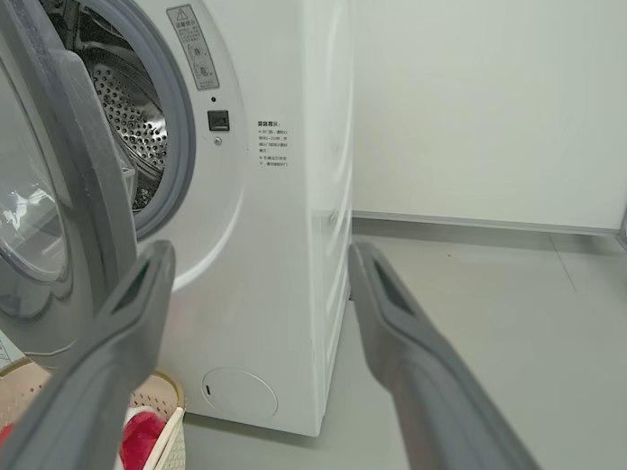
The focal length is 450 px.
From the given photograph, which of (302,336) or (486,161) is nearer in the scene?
(302,336)

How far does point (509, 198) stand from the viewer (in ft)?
3.250

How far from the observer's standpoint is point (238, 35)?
1.238ft

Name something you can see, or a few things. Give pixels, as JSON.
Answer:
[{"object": "steel drum", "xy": [121, 119]}]

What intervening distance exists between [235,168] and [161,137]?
0.099 meters

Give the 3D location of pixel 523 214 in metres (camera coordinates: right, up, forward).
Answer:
(0.435, 0.042, 0.998)

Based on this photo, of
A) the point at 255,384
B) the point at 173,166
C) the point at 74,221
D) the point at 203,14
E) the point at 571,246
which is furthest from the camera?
the point at 571,246

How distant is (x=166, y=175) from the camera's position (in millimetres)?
458

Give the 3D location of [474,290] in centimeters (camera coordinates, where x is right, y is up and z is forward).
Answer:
(30.3, -10.7, 89.4)

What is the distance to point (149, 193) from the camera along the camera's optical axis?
1.606 ft

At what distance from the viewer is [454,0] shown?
86.0 centimetres

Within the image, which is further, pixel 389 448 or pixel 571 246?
pixel 571 246

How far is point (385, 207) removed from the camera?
1.063 meters

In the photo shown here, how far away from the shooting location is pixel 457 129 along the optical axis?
0.953 m

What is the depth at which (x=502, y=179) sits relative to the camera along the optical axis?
38.49 inches

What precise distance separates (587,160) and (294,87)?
2.497 ft

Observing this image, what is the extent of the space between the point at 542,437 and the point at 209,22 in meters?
0.609

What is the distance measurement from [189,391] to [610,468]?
0.514 metres
